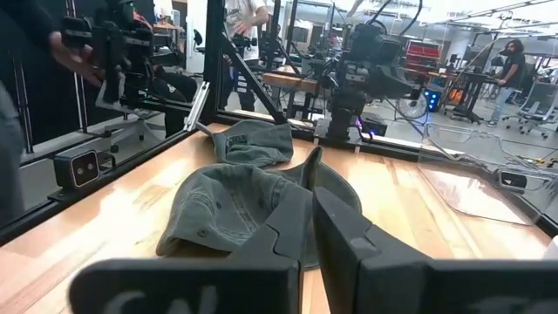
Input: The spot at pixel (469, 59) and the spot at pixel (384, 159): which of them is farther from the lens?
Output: The spot at pixel (469, 59)
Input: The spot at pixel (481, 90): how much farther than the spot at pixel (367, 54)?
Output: 359.9 centimeters
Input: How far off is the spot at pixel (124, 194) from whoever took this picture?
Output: 43.4 centimeters
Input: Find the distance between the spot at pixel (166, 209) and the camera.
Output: 41.2 centimeters
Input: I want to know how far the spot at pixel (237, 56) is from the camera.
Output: 81.5 centimeters
